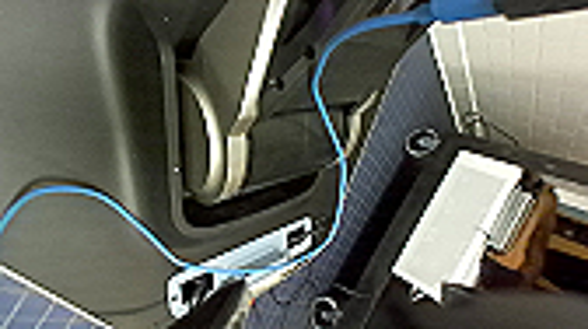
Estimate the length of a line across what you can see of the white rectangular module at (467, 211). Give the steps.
Actual span ≈ 55.1 cm
Endpoints: (423, 292), (496, 161)
Span in pixels = √((496 − 423)² + (292 − 161)²) = 150 px
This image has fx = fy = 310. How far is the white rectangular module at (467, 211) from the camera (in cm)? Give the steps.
Distance from the camera = focal length × actual span / span in pixels = 310 × 55.1 / 150 = 113.9 cm
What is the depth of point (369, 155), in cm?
123.6
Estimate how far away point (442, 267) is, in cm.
108.8
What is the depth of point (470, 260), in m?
1.08
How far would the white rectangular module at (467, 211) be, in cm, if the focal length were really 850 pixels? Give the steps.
Distance from the camera = focal length × actual span / span in pixels = 850 × 55.1 / 150 = 312.2 cm
